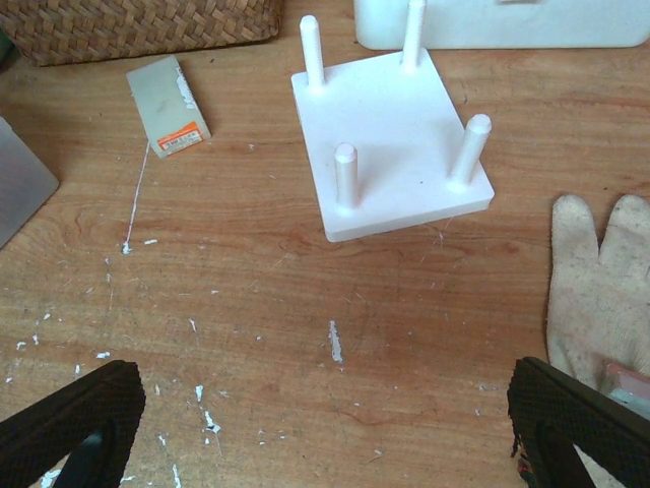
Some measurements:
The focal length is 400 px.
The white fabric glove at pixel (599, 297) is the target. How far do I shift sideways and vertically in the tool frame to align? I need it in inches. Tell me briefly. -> It's 6.7 in right and 2.7 in down.
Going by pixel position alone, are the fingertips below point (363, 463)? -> No.
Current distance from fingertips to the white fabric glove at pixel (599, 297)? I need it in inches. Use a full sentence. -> The white fabric glove at pixel (599, 297) lies roughly 8.9 in from the fingertips.
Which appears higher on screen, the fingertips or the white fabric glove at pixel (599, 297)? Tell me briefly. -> The white fabric glove at pixel (599, 297) is higher in the image.
